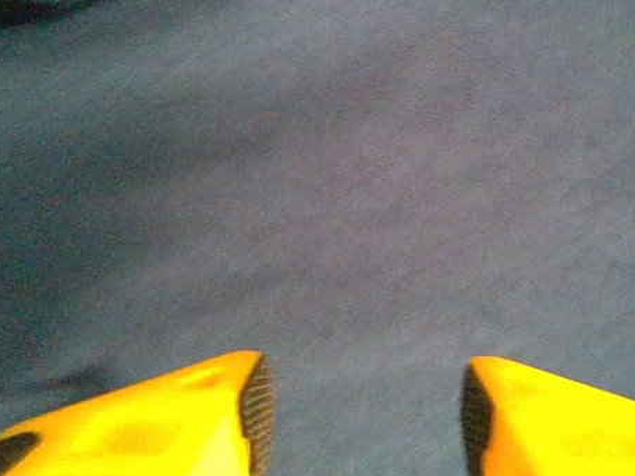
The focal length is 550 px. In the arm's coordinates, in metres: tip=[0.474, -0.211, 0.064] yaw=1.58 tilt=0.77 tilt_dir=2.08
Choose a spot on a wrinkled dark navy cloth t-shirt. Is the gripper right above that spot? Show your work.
Wrinkled dark navy cloth t-shirt: pixel (368, 142)
Where the gripper would land: (242, 312)
Error right in the image ≈ 0.036 m
Error up in the image ≈ 0.039 m
Image right, in the arm's axes = (cos(yaw), sin(yaw)) = (cos(1.58), sin(1.58)) = (-0.009, 1.000)
Image up, in the arm's axes = (-sin(yaw), cos(yaw)) = (-1.000, -0.009)
Move = error right × image right + error up × image up = 0.036 × (-0.009, 1.000) + 0.039 × (-1.000, -0.009) = (-0.039, 0.036) m
Goal = tip + move = (0.474, -0.211) + (-0.039, 0.036) = (0.435, -0.175) m
Distance to move = √((-0.039)² + 0.036²) = 0.053 m
Lined up (within 0.02 m)? 0.053 ≥ 0.02, so no
